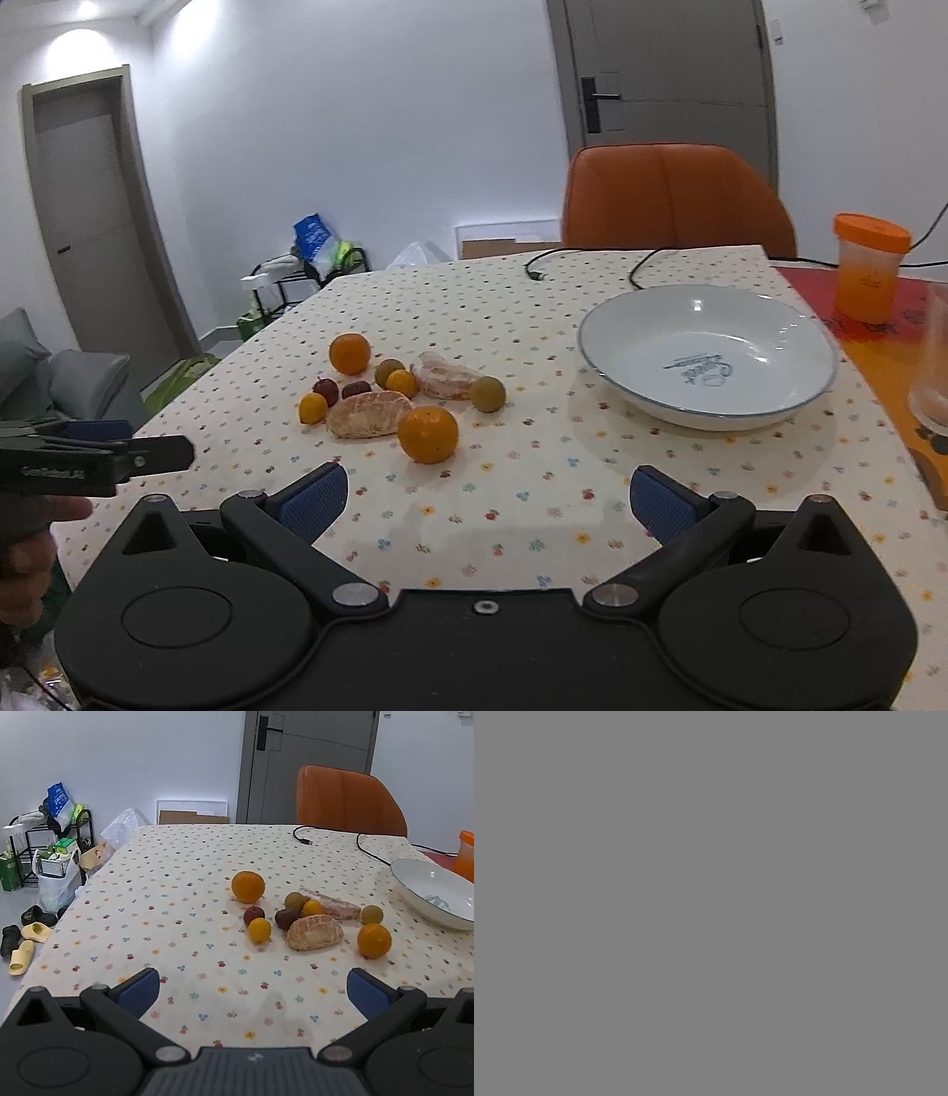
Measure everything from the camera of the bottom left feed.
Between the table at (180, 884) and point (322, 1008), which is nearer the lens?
Point (322, 1008).
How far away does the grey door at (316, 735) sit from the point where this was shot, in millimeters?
1550 mm.
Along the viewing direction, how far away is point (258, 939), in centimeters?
28.8 cm.
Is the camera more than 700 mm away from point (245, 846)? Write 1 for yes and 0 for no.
0
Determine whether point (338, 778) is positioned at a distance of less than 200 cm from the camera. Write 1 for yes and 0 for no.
1
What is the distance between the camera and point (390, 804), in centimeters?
83.4 cm.
